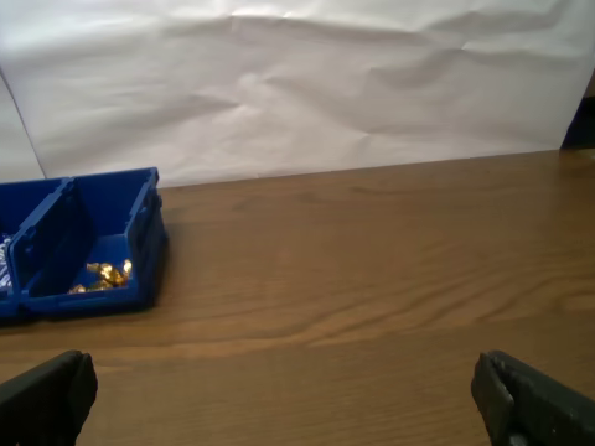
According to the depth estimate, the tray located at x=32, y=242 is 0.347 meters from the camera.
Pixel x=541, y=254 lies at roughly 0.419 meters from the camera.
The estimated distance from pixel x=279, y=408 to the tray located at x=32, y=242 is 0.254 meters.
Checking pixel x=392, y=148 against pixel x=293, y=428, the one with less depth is pixel x=293, y=428.
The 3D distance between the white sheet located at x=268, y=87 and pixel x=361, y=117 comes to 0.136 meters.
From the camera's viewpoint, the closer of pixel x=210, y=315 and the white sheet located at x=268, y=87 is pixel x=210, y=315.
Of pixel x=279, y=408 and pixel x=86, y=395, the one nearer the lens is pixel x=86, y=395.
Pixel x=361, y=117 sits 0.571 meters from the camera.
